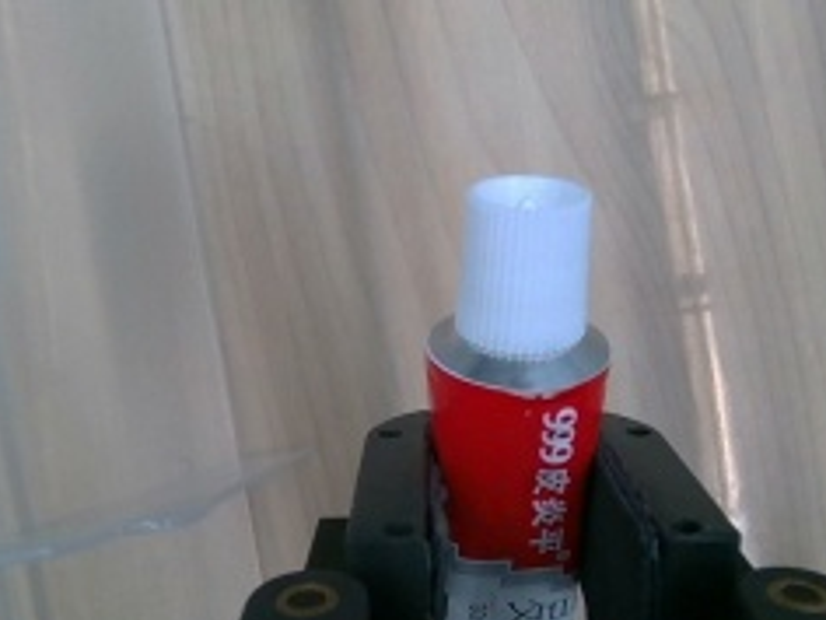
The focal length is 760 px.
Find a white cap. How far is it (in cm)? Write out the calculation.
Position in the image: (526, 267)
Endpoints: (517, 359), (531, 177)
Span in pixels = sqrt((531 - 517)**2 + (359 - 177)**2) = 183 px
Real span ~ 2.0 cm
Distance = focal length * real span / span in pixels = 760 * 2.0 / 183 = 8.3 cm
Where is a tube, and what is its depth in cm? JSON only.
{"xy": [509, 460], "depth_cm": 8.7}
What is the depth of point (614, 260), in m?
0.17
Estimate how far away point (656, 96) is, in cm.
16.4
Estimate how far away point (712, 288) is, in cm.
16.7
